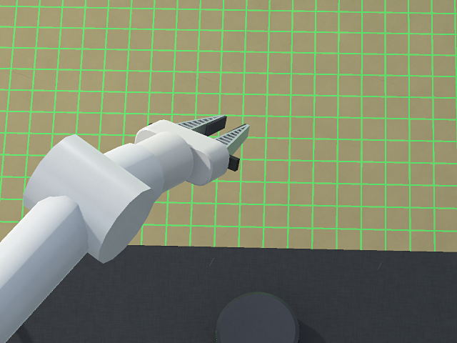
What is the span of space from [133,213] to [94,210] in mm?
37

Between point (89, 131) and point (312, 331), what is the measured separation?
3.569 feet

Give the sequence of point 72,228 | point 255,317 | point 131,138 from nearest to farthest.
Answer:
point 72,228 < point 255,317 < point 131,138

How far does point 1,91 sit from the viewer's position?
2.868 m

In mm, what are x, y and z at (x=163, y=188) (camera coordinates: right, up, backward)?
(-55, -14, -1494)

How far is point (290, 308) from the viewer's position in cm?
179.6

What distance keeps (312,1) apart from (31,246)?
160.5 centimetres

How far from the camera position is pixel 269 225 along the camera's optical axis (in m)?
2.767

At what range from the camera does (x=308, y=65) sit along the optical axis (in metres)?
2.871

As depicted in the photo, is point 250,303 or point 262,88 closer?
point 250,303

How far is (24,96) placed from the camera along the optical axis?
2.864 metres

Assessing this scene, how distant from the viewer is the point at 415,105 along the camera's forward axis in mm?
2839

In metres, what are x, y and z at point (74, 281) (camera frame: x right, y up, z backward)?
(-0.161, -0.115, -1.847)

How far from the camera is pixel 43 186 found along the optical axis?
55.43 inches

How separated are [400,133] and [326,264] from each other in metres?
1.001

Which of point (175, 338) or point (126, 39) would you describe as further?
point (126, 39)

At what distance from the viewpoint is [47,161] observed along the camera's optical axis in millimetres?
1409

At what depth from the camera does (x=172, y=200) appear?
2.787 m

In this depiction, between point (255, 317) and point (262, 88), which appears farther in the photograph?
point (262, 88)

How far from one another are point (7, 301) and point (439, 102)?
1586 millimetres

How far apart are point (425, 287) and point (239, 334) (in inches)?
8.07

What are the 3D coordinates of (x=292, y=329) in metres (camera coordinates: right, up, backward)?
(0.065, -0.160, -1.785)

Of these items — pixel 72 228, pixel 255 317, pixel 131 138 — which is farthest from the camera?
pixel 131 138
